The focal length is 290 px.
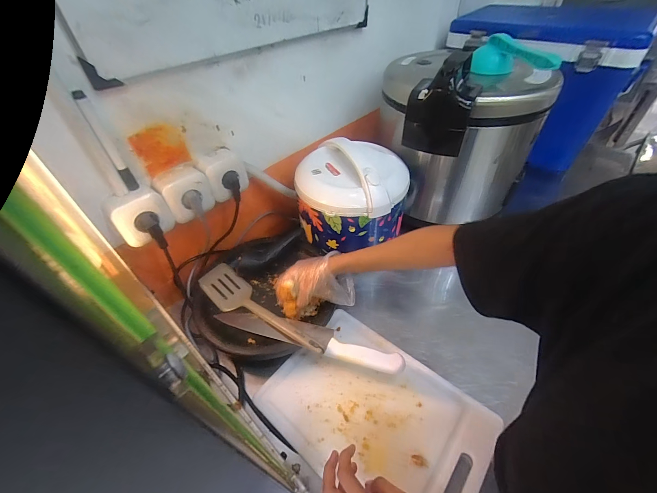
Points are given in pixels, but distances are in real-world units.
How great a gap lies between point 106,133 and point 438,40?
1.318m

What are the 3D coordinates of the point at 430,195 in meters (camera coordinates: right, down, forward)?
(0.246, -0.122, 0.701)

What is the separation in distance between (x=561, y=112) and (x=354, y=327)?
0.733 m

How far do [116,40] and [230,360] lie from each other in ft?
1.760

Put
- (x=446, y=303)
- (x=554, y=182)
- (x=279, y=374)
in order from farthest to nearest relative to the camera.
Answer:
(x=554, y=182), (x=446, y=303), (x=279, y=374)

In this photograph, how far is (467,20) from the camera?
79.1 centimetres

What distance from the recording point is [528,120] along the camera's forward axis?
1.809ft

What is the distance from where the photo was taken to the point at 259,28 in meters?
0.508

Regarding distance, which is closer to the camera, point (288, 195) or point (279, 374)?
point (279, 374)

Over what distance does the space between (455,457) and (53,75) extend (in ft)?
2.465

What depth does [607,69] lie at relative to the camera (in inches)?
26.03

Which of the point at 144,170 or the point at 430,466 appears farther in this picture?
the point at 144,170

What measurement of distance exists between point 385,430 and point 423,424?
6.2 cm

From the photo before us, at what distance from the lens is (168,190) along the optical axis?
1.617 ft

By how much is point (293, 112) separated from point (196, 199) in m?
0.310

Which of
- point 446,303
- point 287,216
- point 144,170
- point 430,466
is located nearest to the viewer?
point 430,466

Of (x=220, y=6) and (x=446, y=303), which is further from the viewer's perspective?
(x=446, y=303)

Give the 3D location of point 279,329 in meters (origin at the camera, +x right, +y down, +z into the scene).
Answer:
(-0.090, 0.152, 0.535)

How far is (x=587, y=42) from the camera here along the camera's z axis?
67.1 cm

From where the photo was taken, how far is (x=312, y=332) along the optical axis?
530 mm

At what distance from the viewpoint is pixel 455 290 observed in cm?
65.4

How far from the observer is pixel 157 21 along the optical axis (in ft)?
1.327

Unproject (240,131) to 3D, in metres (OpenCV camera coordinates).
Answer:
(-0.177, -0.230, 0.583)
